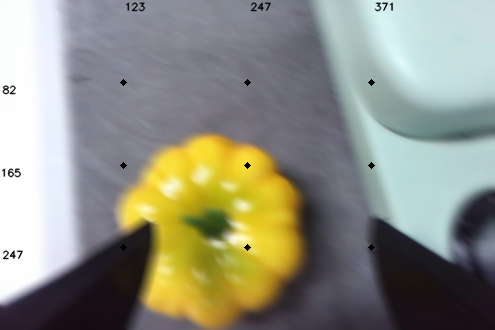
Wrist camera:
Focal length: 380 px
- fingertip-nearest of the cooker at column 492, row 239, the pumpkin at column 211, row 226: The pumpkin.
